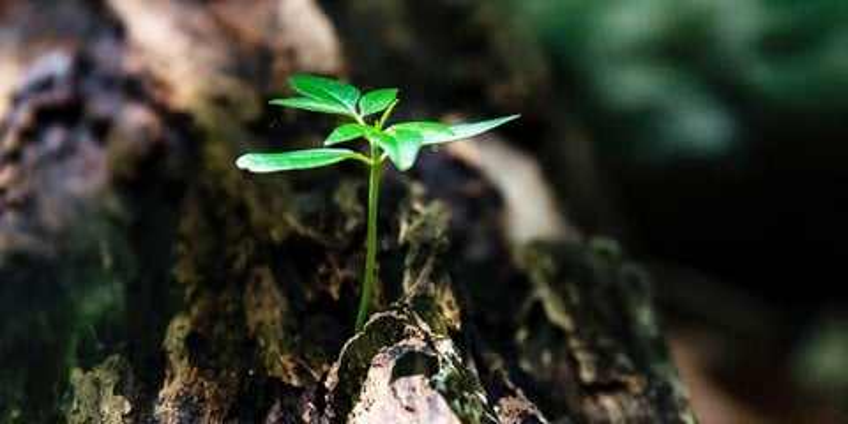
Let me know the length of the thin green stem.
approximately 48 mm
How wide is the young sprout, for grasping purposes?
approximately 69 mm
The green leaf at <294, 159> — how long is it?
approximately 32 mm
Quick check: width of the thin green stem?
approximately 2 mm
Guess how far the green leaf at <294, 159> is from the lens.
approximately 331 mm
